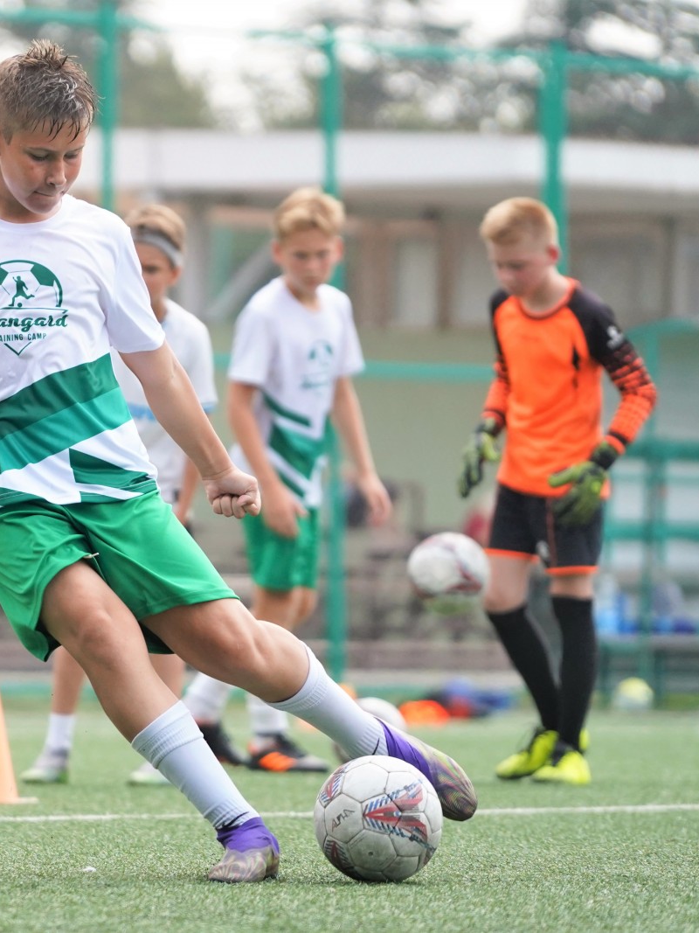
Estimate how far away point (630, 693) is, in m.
24.09
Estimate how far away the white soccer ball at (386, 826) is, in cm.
787.9
